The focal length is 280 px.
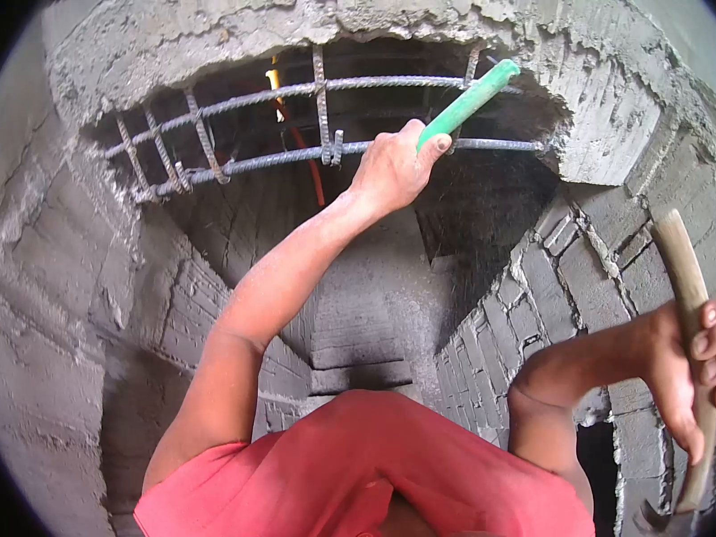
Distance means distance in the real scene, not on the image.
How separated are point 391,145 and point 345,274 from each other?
2897 mm

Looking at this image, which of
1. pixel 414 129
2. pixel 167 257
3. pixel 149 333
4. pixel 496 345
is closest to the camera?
pixel 414 129

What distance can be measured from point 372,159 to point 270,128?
1.256 m

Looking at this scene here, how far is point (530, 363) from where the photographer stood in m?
0.308

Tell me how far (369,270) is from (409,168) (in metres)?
2.926

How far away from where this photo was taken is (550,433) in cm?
21.4

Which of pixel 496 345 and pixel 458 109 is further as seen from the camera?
pixel 496 345

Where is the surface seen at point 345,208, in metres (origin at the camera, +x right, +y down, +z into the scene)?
(-0.014, -0.067, 0.304)

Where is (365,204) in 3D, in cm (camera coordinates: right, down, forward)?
(0.8, -7.2, 30.2)

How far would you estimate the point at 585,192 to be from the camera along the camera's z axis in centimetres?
54.2

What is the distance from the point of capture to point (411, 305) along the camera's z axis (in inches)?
113.11

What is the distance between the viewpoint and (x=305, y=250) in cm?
30.7

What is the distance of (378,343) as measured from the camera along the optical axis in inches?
85.19

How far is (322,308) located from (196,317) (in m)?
2.063

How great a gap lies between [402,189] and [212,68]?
26.4cm

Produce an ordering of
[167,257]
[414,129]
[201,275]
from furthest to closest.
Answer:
[201,275], [167,257], [414,129]

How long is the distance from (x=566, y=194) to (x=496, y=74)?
24.73 inches

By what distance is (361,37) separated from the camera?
0.201 metres

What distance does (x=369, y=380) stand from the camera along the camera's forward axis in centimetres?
176.4

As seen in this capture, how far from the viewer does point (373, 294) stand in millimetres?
2916

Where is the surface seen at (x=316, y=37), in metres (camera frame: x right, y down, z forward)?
(-0.044, -0.225, 0.194)

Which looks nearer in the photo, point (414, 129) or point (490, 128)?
point (414, 129)
